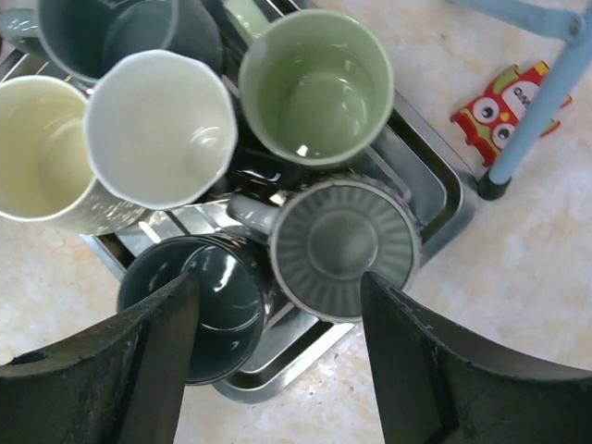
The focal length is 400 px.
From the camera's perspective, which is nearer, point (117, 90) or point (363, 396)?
point (117, 90)

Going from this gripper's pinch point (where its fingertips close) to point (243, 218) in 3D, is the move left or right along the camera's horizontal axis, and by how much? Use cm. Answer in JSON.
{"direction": "left", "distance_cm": 2.7}

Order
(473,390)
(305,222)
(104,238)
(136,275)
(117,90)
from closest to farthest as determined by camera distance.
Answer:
(473,390), (117,90), (136,275), (305,222), (104,238)

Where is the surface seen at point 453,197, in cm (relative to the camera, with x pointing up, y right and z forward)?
(1.8, 11.9, 30.3)

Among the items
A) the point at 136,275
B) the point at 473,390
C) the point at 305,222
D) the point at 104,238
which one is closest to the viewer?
the point at 473,390

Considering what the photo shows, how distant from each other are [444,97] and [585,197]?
0.422ft

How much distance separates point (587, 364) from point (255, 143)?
11.72 inches

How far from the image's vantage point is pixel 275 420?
12.74 inches

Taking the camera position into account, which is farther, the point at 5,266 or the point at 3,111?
the point at 5,266

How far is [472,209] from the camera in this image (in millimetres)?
297

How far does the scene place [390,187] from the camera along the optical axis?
0.309 metres

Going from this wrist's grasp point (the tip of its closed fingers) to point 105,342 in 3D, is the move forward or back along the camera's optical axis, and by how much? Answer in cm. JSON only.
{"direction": "back", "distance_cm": 6.8}

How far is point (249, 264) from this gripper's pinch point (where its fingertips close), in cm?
9.7

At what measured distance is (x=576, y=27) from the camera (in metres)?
0.159

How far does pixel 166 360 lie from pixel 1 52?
364mm

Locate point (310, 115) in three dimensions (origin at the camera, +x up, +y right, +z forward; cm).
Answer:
(8.2, 1.1, 30.8)

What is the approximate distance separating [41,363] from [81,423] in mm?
13

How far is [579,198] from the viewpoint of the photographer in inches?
11.79

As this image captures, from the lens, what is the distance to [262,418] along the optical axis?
32.5 cm

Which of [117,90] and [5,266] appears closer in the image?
[117,90]

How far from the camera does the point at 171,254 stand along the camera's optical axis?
0.251 meters

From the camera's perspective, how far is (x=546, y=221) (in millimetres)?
302

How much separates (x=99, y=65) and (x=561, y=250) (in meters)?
0.380

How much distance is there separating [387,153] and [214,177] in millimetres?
156

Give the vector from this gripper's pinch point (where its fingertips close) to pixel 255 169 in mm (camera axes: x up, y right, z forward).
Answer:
(50, -16, 73)

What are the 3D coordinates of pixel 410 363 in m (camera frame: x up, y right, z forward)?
(-0.033, 0.026, 0.092)

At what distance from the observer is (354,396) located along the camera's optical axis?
318 mm
